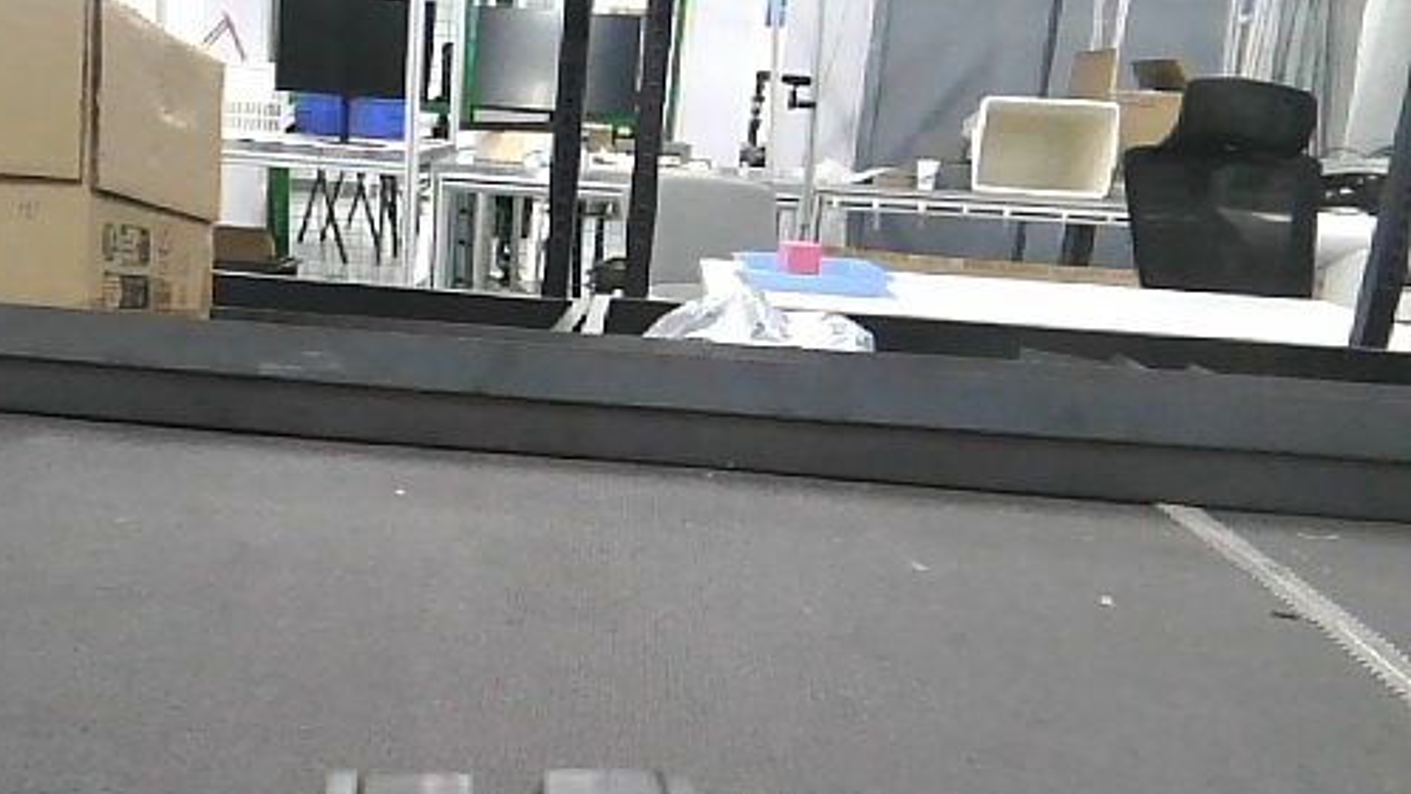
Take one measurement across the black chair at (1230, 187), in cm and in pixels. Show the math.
Physical span ~ 36.9 cm
Endpoints: (1126, 187), (1321, 187)
Apparent span = 1321 - 1126 = 195 px
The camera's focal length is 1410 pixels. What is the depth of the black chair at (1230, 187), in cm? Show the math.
Depth = focal length * physical span / apparent span = 1410 * 36.9 / 195 = 266.8 cm
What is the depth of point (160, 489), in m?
0.83
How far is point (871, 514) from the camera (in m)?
0.85
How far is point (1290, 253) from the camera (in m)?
2.63
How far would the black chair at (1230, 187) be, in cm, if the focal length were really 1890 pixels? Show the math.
Depth = focal length * physical span / apparent span = 1890 * 36.9 / 195 = 357.6 cm
